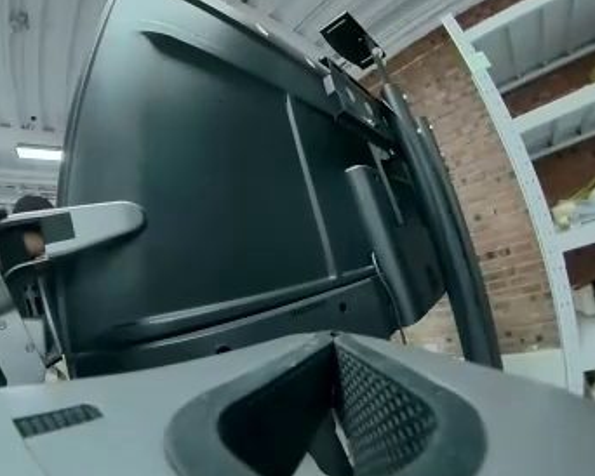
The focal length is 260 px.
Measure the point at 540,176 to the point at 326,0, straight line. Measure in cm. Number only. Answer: 182.5
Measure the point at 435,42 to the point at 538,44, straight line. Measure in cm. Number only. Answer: 81.6
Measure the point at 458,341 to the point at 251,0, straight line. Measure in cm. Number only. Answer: 265.6
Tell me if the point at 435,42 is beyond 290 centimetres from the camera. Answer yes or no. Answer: No.
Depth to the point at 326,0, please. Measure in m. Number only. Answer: 1.424
